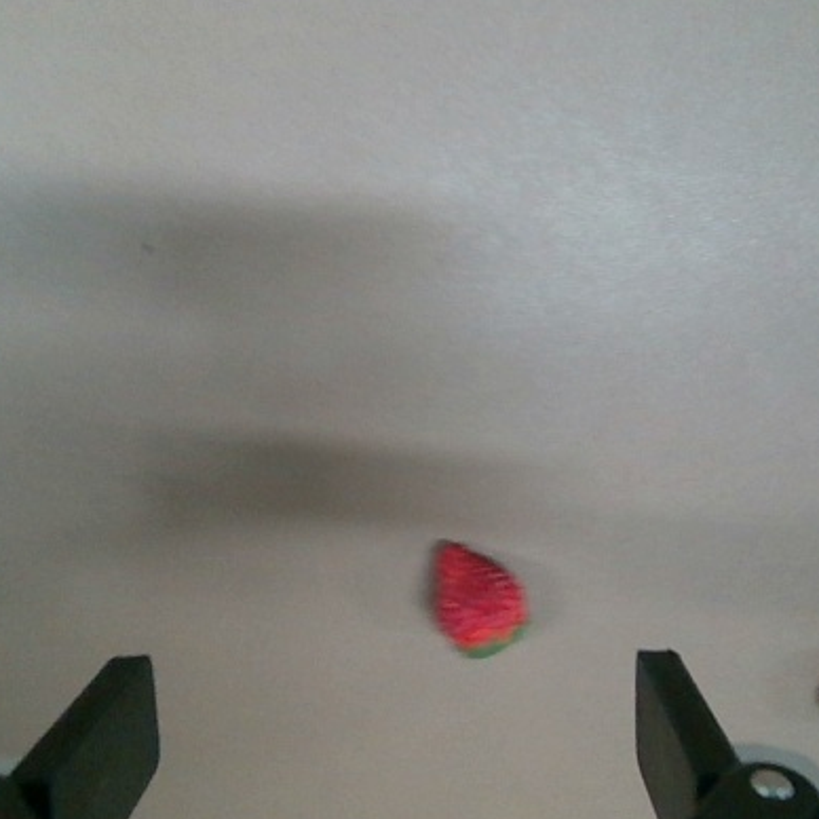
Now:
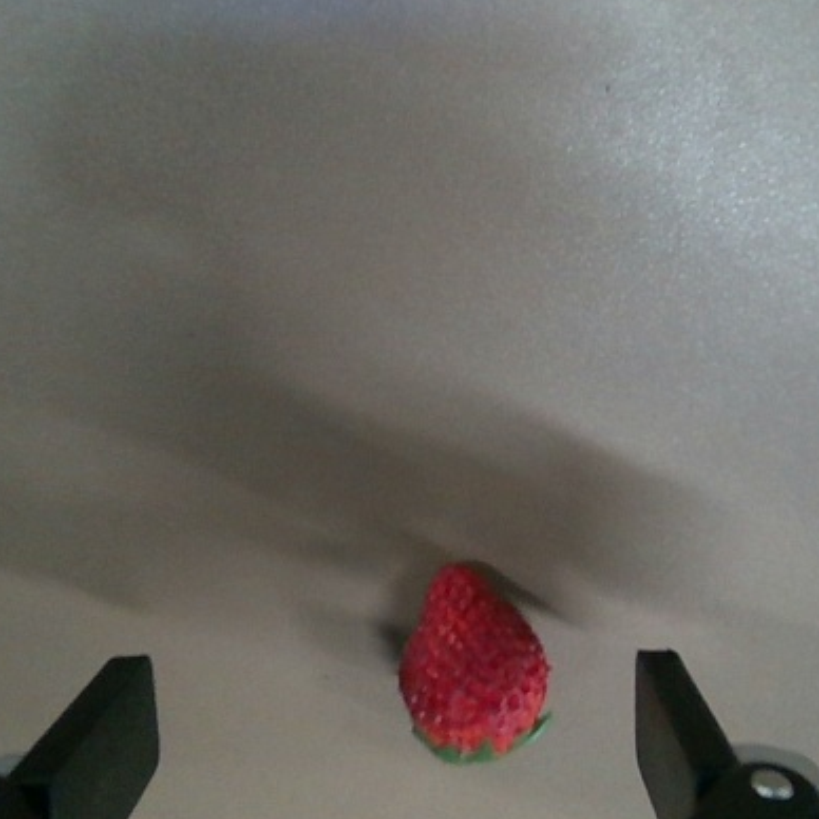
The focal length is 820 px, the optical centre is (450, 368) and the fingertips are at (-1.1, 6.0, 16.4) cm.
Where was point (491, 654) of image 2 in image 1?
[482, 583]
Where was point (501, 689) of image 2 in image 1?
[491, 601]
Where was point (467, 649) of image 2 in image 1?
[466, 584]
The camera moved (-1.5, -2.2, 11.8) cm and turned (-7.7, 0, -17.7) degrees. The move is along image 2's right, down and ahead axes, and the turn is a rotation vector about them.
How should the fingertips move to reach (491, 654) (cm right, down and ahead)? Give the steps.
Match in image 1: (482, 583)
Lens distortion: small
With the camera's turn undone = (482, 583) rotated by (7.7, 0, 17.7) degrees = (433, 470)
Parallax in y = 470 - 654 = -184 px
Pixels from centre = 470 - 368 = 102 px
Depth = (focal length * move down - pixels from centre * move ahead) / parallax = (820 * (-2.2) - 102 * 11.8) / (-184) = (-1804 - 1203.6) / (-184) = -3007.6 / (-184) = 16.3 cm
Right of the camera = (x - centre x) * depth / focal length = (491 - 450) * 16.3 / 820 = 0.8 cm
Down from the camera = (y - centre y) * depth / focal length = (654 - 368) * 16.3 / 820 = 5.7 cm
From the fingertips = (right, down, depth) - fingertips = (0.8, 5.7, 16.3) - (-1.1, 6.0, 16.4) = (1.9, -0.3, -0.1) cm
Is that point where the fingertips would close? yes
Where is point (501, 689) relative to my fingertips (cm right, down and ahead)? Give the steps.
Match in image 1: (491, 601)
Lens distortion: small
With the camera's turn undone = (491, 601) rotated by (7.7, 0, 17.7) degrees = (436, 489)
Parallax in y = 489 - 689 = -200 px
Pixels from centre = 489 - 368 = 121 px
Depth = (focal length * move down - pixels from centre * move ahead) / parallax = (820 * (-2.2) - 121 * 11.8) / (-200) = (-1804 - 1427.8) / (-200) = -3231.8 / (-200) = 16.2 cm
Right of the camera = (x - centre x) * depth / focal length = (501 - 450) * 16.2 / 820 = 1.0 cm
Down from the camera = (y - centre y) * depth / focal length = (689 - 368) * 16.2 / 820 = 6.3 cm
From the fingertips = (right, down, depth) - fingertips = (1.0, 6.3, 16.2) - (-1.1, 6.0, 16.4) = (2.1, 0.3, -0.2) cm
Is that point where the fingertips would close? maybe
